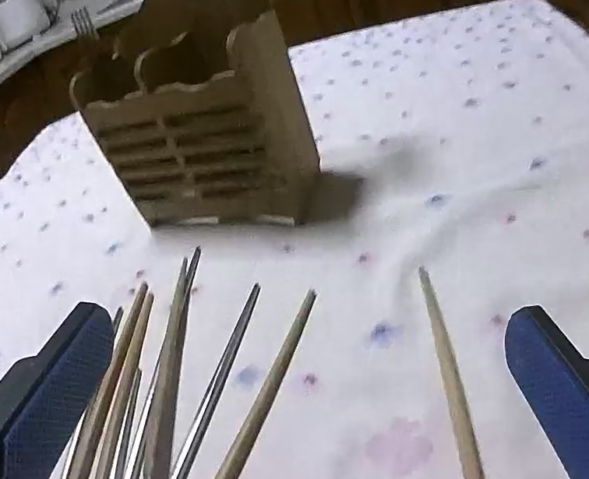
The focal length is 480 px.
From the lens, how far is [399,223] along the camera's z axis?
0.295 m

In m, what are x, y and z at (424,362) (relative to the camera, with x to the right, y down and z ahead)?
(0.061, 0.060, 0.220)

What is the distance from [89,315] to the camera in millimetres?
101

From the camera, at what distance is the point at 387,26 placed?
0.563 m

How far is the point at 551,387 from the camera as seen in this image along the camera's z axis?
0.278ft

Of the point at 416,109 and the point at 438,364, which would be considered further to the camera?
the point at 416,109

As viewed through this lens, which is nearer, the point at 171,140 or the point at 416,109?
the point at 171,140

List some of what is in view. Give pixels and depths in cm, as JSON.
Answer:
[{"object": "chopsticks", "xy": [164, 413], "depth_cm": 24.3}, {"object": "fork", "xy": [82, 22], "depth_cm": 131.6}]

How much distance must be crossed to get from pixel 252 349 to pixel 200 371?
32mm

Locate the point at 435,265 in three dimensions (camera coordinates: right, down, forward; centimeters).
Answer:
(7.8, 1.6, 26.1)

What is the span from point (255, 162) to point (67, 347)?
226 millimetres

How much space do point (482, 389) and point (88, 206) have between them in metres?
0.393

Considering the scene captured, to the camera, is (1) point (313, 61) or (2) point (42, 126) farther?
(2) point (42, 126)

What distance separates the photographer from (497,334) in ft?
0.705

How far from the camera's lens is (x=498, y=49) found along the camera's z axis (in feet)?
1.389

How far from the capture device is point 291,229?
326 mm

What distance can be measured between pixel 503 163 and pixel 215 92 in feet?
0.637

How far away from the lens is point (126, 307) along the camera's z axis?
31.8 centimetres
